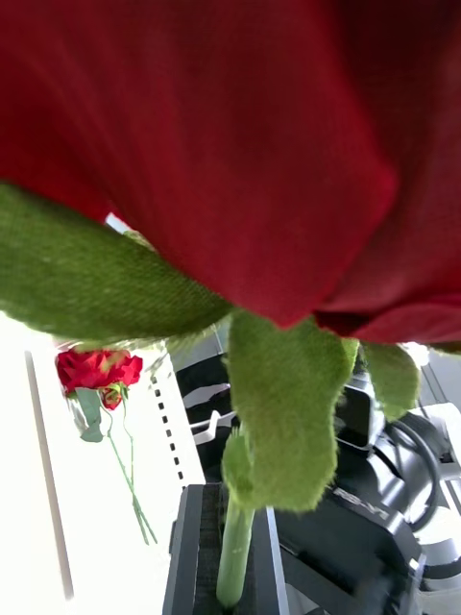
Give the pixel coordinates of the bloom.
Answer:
(240, 144)

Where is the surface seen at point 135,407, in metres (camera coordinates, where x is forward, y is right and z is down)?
(0.716, -0.176, 0.191)

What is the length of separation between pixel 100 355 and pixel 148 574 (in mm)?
349

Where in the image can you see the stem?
(234, 548)

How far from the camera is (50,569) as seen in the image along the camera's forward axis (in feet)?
1.34

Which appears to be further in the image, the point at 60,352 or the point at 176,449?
the point at 176,449

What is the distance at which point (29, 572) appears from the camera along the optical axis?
1.257ft

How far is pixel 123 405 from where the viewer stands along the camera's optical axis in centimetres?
70.7

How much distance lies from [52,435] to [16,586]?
158 millimetres

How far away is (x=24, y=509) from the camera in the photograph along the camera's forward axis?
40.6 cm

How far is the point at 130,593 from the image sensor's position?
523 mm

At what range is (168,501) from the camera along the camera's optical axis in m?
0.67

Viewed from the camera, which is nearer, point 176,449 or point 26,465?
point 26,465

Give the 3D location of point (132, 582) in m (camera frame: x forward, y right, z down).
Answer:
(0.530, -0.137, 0.392)

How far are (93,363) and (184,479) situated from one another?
0.31 m

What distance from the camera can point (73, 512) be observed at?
0.47 metres

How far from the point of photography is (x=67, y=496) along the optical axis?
0.47 metres

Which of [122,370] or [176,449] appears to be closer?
[122,370]

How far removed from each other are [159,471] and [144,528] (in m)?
0.10
